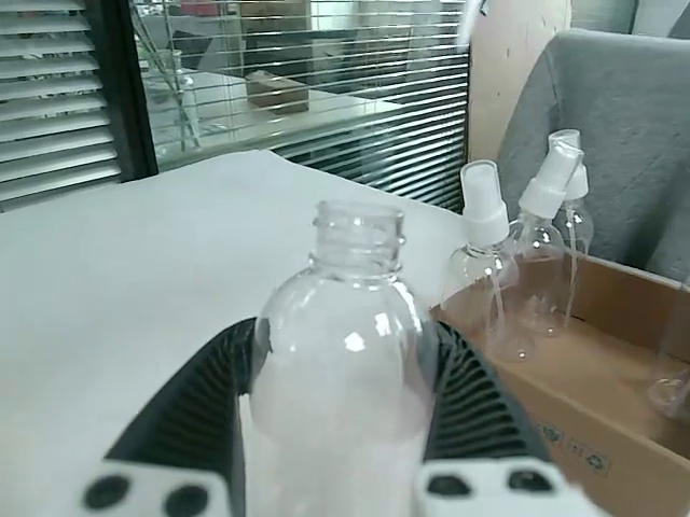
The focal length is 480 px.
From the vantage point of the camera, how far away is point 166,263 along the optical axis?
0.468 m

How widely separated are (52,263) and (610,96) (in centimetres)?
56.5

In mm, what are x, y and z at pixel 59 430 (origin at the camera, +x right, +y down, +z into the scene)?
(-178, 103, 293)

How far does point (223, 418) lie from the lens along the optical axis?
0.091 m

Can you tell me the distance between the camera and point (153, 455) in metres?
0.080

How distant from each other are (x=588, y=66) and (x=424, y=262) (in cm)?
24.7

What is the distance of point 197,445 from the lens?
8.4 centimetres

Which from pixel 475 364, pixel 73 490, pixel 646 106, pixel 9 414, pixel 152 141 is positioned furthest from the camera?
pixel 152 141

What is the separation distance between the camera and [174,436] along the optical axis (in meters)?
0.084

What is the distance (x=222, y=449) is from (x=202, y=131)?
35.01 inches

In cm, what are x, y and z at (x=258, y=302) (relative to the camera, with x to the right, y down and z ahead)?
(-8.1, 3.6, 40.5)

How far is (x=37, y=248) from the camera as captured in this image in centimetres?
50.3

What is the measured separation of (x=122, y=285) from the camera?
0.434 meters

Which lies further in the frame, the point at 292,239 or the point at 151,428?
the point at 292,239

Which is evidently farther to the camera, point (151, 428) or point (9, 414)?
point (9, 414)

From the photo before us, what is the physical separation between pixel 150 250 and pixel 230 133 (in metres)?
0.509

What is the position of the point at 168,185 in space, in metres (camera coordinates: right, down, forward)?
(-0.252, -0.099, 0.660)

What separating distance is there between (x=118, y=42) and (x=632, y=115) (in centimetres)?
65.3

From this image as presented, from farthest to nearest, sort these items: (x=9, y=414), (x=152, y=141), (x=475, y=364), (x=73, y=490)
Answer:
(x=152, y=141) → (x=9, y=414) → (x=475, y=364) → (x=73, y=490)

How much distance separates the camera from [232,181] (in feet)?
2.178

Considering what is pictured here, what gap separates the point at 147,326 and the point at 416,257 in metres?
0.253

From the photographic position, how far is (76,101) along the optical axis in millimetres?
670

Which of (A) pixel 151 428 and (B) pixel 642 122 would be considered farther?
(B) pixel 642 122
